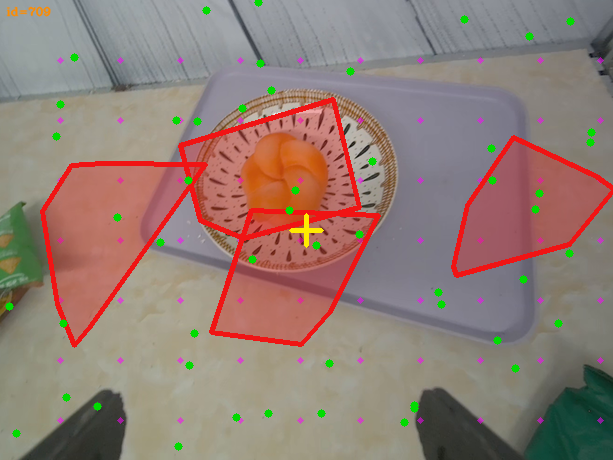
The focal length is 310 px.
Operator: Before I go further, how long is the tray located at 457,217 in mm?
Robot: 379
